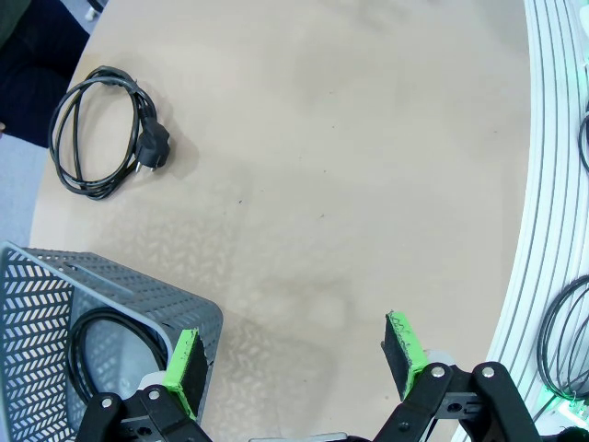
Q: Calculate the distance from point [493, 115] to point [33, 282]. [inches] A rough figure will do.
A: 21 inches
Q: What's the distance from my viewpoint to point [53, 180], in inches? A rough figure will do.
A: 14 inches
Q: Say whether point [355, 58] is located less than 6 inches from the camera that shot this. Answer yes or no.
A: No
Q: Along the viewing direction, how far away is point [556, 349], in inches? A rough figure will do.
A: 12 inches
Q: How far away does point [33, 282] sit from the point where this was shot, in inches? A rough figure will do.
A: 11 inches
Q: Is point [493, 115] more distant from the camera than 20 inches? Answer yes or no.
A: No
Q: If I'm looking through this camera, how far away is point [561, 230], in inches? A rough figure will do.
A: 12 inches
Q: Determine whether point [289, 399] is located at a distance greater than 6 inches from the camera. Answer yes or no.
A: Yes
